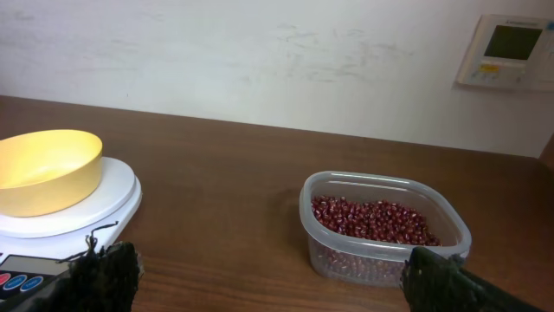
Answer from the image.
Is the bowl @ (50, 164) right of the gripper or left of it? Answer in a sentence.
To line up with the bowl @ (50, 164), the gripper must shift left.

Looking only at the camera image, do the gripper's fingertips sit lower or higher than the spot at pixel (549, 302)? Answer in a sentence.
The gripper's fingertips are higher in the camera image.

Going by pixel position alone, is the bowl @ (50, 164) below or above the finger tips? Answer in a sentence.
In the image, the bowl @ (50, 164) is above the finger tips.

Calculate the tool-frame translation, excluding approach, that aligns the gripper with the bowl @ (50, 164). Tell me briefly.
Move 0.278 metres left and 0.081 metres down.

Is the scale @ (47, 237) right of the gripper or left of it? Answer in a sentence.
To line up with the scale @ (47, 237), the gripper must shift left.

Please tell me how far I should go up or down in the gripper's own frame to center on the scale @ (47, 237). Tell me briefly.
Go 0.115 metres down.

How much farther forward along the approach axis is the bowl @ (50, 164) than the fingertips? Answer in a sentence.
Along the tool axis, the bowl @ (50, 164) sits beyond the tool tip by 0.234 metres.

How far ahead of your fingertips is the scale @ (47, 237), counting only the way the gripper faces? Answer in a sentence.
Projected onto the approach axis, the distance from the fingertips to the scale @ (47, 237) comes to 0.142 metres.

